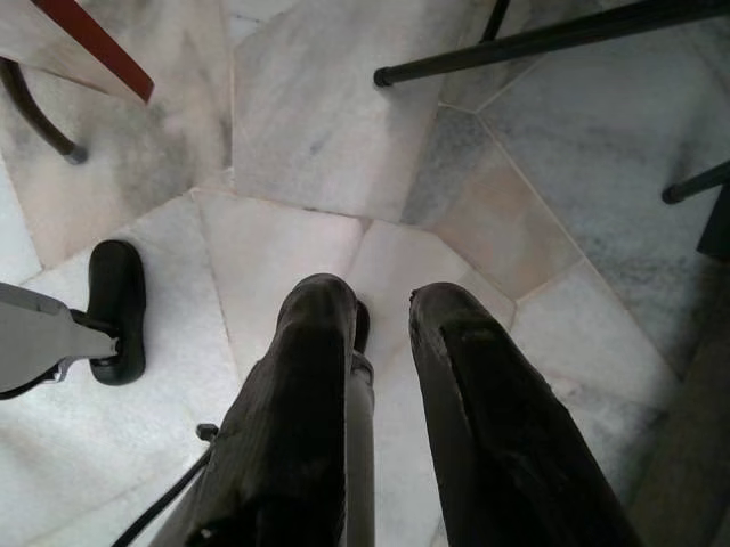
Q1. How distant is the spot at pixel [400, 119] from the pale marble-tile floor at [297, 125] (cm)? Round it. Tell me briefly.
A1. Around 14 centimetres, point to point.

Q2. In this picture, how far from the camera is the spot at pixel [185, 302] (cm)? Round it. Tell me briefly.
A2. Close to 63 centimetres.

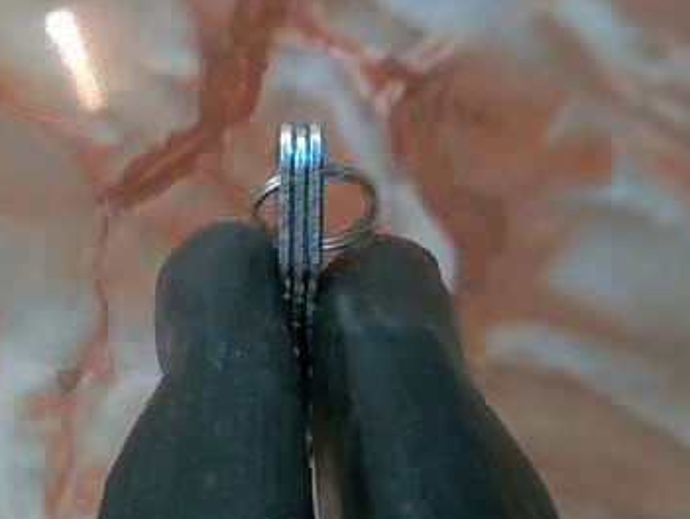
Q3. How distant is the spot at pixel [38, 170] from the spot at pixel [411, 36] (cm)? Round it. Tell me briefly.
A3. Around 11 centimetres, point to point.

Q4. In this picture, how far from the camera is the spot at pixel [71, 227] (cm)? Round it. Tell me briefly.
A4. Close to 22 centimetres.

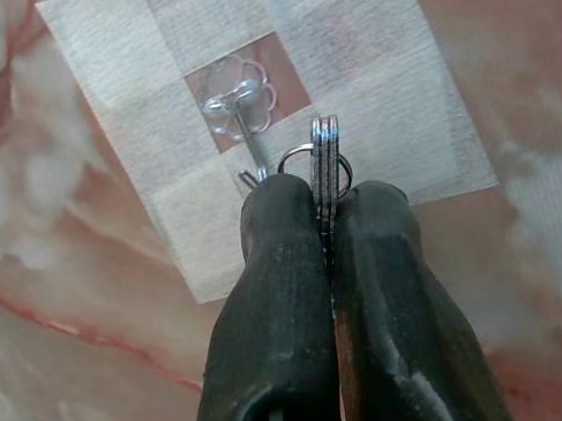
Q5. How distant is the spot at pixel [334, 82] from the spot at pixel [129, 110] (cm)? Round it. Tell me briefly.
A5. Around 6 centimetres, point to point.

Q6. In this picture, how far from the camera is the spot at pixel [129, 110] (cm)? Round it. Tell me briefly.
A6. Close to 14 centimetres.

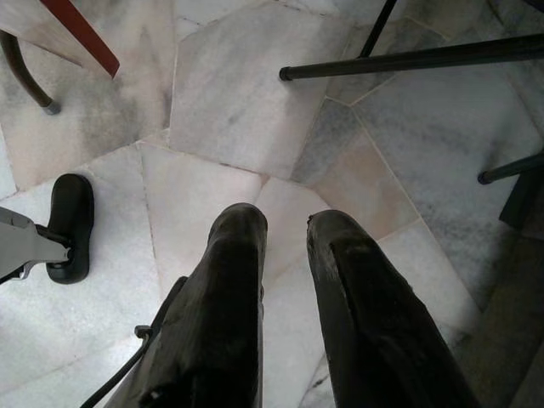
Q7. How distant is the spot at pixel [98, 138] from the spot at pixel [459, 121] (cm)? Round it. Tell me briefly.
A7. Around 68 centimetres, point to point.

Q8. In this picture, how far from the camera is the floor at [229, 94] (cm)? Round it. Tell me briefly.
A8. Close to 63 centimetres.

